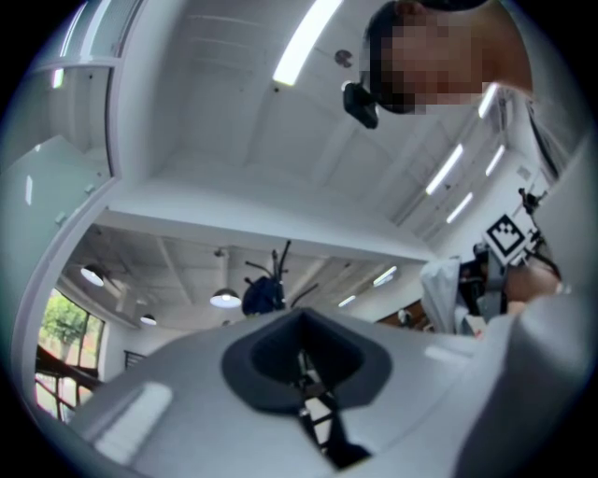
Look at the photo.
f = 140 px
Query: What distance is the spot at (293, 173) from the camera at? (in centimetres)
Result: 243.1 centimetres.
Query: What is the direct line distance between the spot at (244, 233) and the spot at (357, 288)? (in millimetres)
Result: 5922 millimetres.
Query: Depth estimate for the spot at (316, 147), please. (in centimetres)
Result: 215.5 centimetres.
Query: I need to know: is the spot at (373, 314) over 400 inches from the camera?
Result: No.
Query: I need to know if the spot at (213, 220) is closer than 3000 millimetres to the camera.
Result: Yes.
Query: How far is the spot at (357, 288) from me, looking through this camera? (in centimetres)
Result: 576.8 centimetres.
